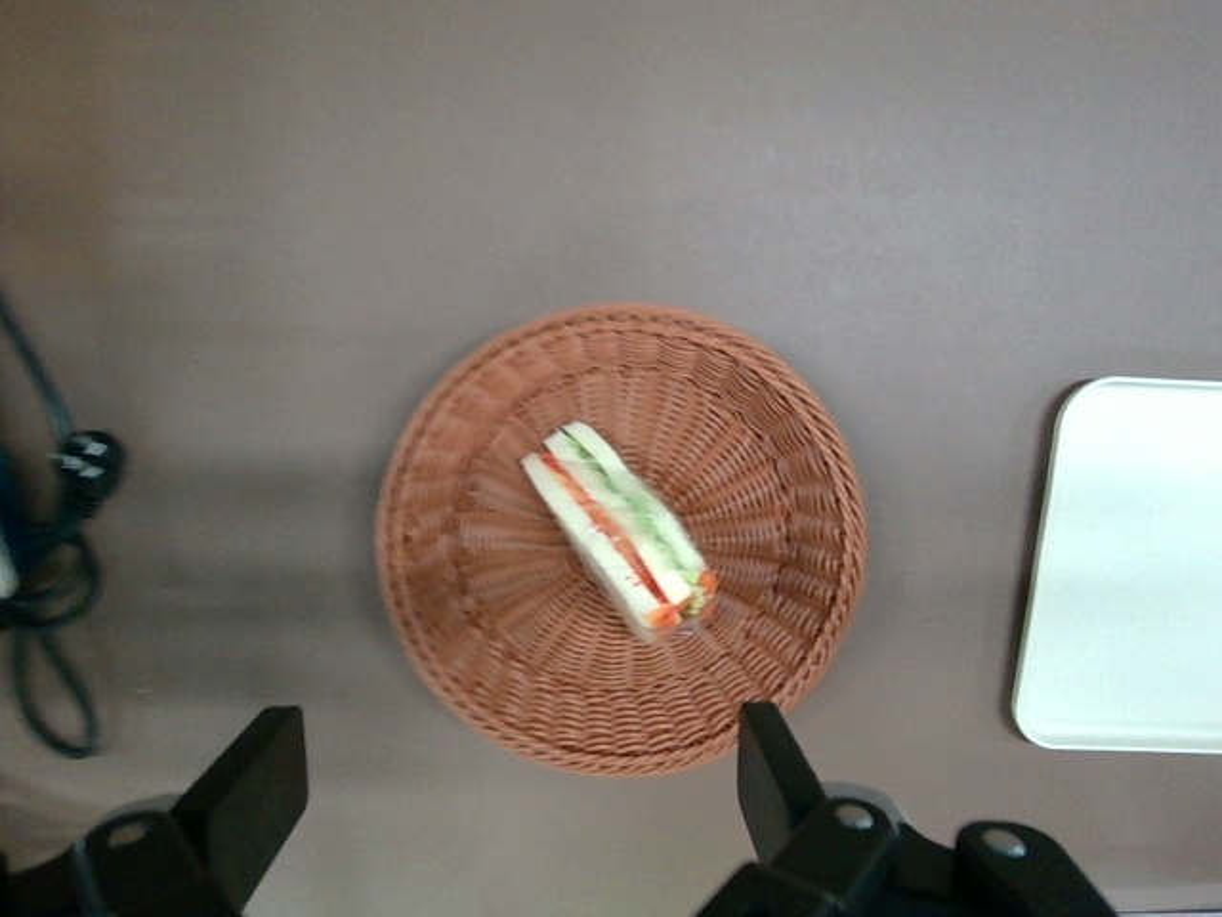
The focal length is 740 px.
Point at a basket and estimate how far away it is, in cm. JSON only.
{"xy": [476, 610], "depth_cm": 49.2}
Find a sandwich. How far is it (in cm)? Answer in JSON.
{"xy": [621, 530], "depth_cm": 39.6}
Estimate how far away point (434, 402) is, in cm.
42.6
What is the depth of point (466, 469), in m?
0.47
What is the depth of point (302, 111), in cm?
44.7
